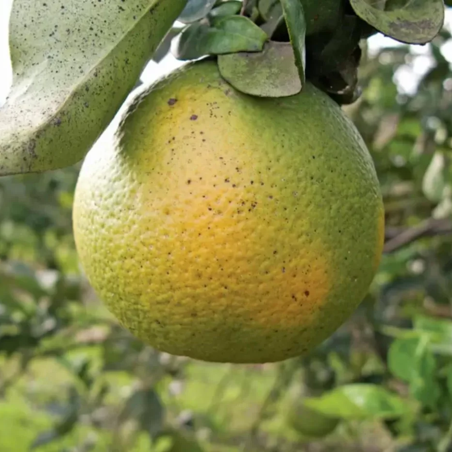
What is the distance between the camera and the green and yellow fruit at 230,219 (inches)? About 8.9 in.
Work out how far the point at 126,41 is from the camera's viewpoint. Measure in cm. Around 20.8 cm.
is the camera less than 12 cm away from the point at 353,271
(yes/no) no
